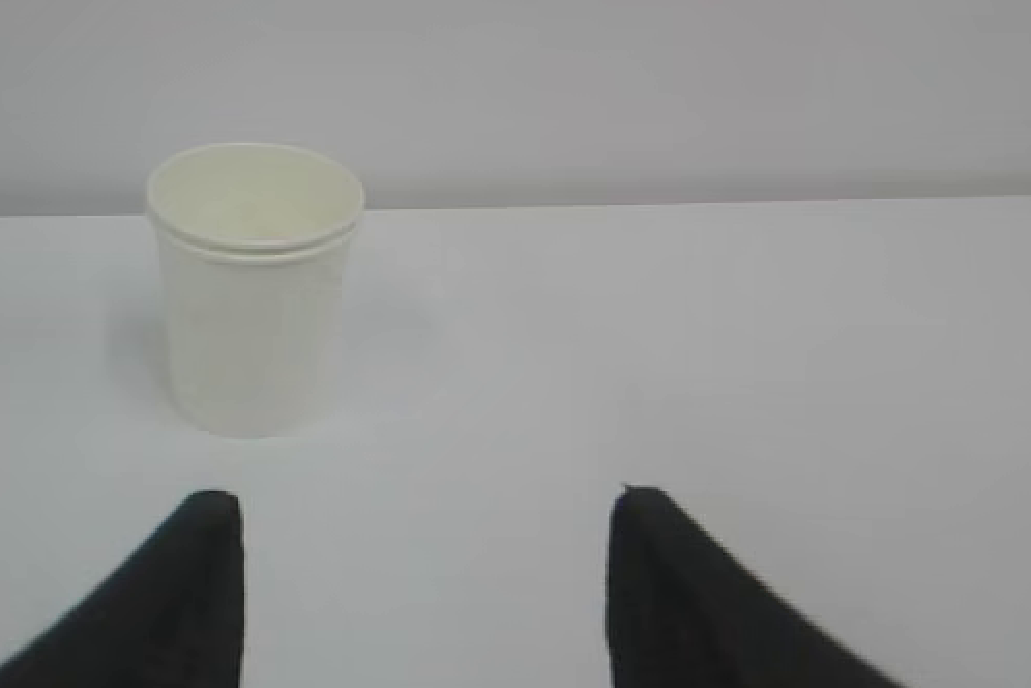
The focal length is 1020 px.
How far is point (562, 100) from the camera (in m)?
0.537
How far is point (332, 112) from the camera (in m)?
0.513
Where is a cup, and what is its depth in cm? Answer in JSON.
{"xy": [255, 289], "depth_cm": 31.6}
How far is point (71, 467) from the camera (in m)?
0.338
